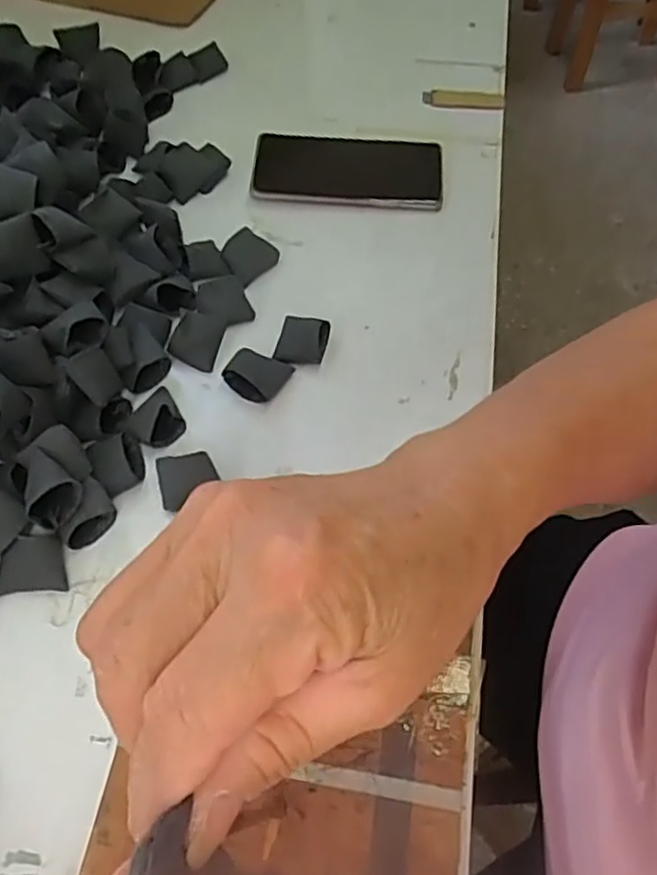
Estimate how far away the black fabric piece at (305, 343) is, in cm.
48.4
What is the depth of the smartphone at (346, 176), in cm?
57.0
